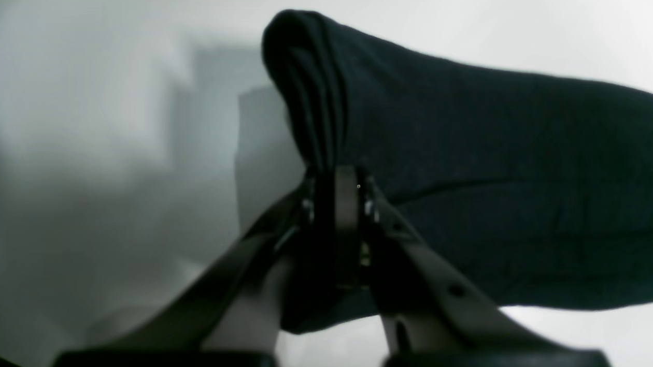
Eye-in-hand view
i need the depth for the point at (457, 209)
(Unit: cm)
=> The camera is 16 cm from the point at (457, 209).
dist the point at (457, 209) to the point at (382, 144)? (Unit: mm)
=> Close to 59 mm.
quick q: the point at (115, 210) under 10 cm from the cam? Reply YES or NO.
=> NO
